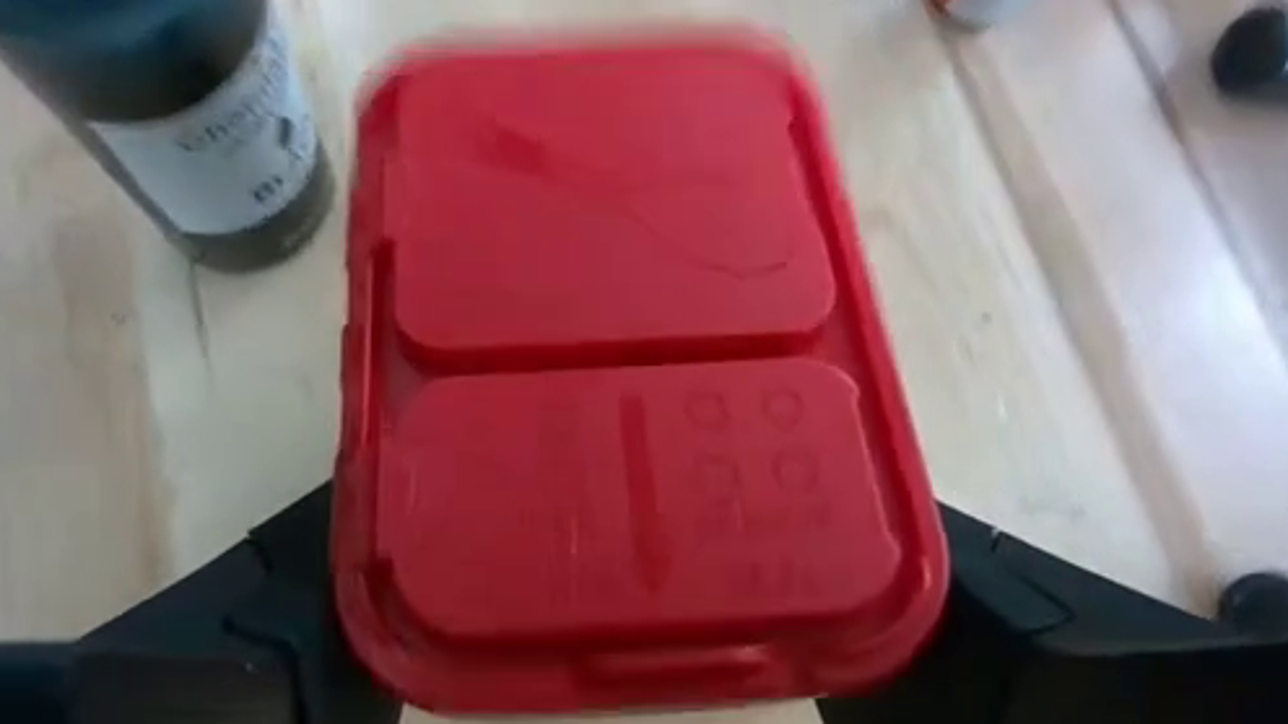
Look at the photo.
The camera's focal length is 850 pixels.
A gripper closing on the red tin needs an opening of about 0.046 metres.
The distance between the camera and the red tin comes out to 0.069 metres.
